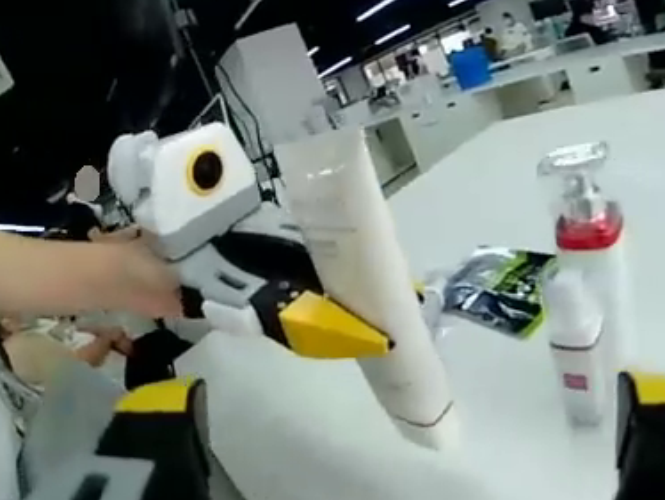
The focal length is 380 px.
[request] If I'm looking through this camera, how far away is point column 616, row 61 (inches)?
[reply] 58.5 in
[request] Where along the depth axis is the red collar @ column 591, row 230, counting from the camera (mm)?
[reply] 158 mm
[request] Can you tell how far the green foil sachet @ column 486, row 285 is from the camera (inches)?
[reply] 14.9 in
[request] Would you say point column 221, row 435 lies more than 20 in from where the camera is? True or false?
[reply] false
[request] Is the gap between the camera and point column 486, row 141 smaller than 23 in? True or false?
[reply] false
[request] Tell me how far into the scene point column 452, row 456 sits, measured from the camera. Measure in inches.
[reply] 8.9 in
